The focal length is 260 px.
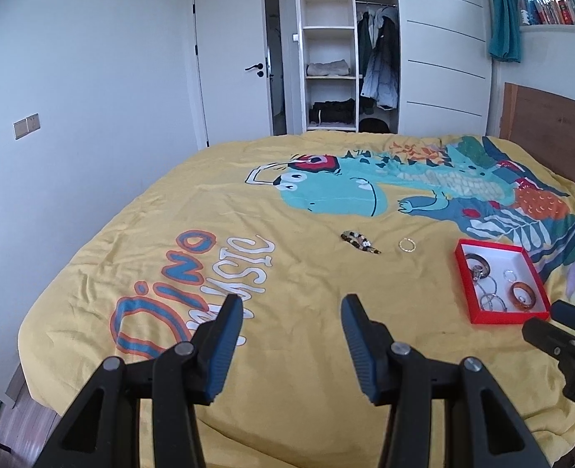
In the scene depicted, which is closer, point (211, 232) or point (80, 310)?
point (80, 310)

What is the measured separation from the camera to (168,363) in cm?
6.9

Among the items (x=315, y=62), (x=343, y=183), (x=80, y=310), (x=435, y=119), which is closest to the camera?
(x=80, y=310)

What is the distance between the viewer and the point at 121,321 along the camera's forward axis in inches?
15.09

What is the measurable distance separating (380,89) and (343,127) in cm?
39.5

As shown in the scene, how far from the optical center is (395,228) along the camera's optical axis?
0.59 metres

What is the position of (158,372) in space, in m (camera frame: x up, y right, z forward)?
(-0.043, -0.041, 0.064)

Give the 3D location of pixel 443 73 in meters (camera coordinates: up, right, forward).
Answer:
(1.078, 1.040, 1.223)

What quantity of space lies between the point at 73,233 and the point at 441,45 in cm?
257.9

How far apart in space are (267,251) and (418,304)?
0.33 m

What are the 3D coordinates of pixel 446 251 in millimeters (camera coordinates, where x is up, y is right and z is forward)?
(-40, 359, 498)

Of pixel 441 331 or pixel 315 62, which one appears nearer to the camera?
pixel 441 331

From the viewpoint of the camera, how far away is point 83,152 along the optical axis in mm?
1100

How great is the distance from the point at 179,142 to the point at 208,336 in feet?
7.89

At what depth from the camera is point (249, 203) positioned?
28.47 inches

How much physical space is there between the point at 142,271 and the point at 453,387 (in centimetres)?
59.2

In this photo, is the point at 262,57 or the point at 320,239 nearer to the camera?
the point at 320,239

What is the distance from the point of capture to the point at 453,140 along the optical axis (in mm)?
1083

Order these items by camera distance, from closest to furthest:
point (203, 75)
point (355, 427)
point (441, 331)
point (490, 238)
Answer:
point (355, 427), point (441, 331), point (490, 238), point (203, 75)

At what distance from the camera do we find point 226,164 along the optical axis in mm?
1038

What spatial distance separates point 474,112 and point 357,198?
1.49 meters

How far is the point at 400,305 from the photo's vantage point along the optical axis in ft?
1.33

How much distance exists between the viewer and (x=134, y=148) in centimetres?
155.1
